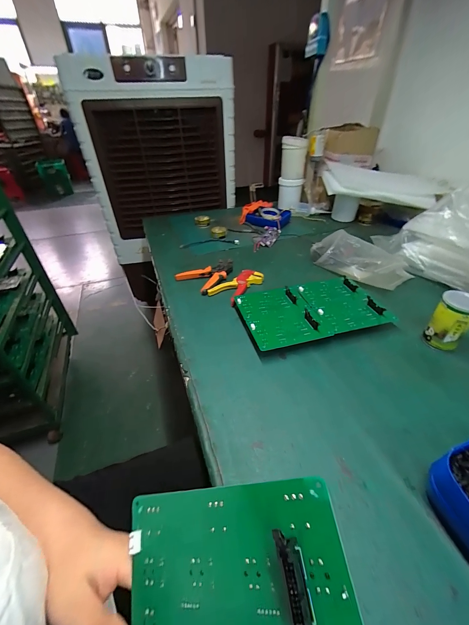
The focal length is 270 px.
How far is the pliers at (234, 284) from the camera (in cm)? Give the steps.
Edges: (209, 296), (257, 271)
Physical span across the line of sight ~ 15.4 cm
Span in the image = sqrt((257 - 209)**2 + (296 - 271)**2) = 54 px
Distance from the camera = focal length * physical span / span in the image = 270 * 15.4 / 54 = 77.0 cm
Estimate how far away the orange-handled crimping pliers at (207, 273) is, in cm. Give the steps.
Edges: (175, 279), (232, 262)
Physical span across the line of sight ~ 18.3 cm
Span in the image = sqrt((232 - 175)**2 + (279 - 262)**2) = 59 px
Distance from the camera = focal length * physical span / span in the image = 270 * 18.3 / 59 = 83.7 cm
